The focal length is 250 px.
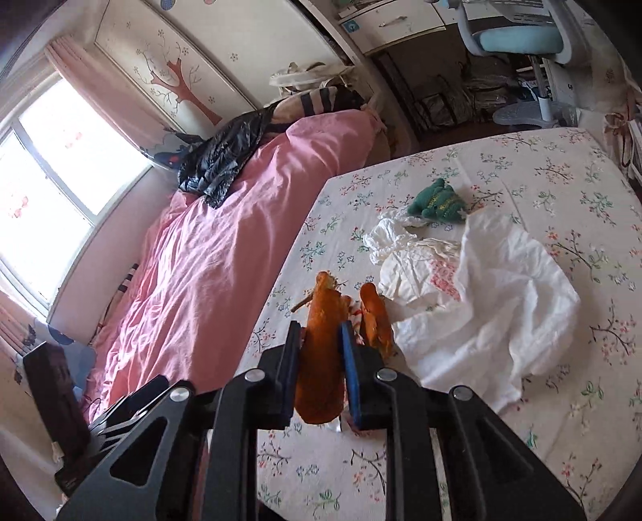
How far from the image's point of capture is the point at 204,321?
34.1cm

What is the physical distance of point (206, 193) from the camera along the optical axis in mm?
697

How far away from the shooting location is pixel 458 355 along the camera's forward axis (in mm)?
154

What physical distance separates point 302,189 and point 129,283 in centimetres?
125.5

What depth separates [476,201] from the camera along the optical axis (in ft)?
0.791

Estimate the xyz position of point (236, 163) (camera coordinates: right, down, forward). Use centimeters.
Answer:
(-26.5, -33.2, 69.3)

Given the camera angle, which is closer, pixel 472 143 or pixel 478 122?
pixel 472 143

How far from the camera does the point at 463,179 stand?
0.272m

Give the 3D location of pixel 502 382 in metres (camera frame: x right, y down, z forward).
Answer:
(0.134, 0.083, 0.132)

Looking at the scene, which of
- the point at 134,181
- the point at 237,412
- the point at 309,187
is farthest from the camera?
the point at 134,181

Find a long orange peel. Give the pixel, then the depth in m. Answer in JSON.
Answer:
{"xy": [321, 361], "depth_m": 0.102}

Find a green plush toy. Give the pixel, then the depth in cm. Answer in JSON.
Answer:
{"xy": [437, 200], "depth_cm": 25.1}

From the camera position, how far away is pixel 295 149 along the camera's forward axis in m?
0.577

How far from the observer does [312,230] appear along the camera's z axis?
1.309 feet

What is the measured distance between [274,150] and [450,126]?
1066 millimetres

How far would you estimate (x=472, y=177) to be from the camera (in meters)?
0.264

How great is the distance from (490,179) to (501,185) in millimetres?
20

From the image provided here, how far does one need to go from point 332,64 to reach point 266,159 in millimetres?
661

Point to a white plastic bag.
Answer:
[502, 289]

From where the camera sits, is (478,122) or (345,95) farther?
(478,122)
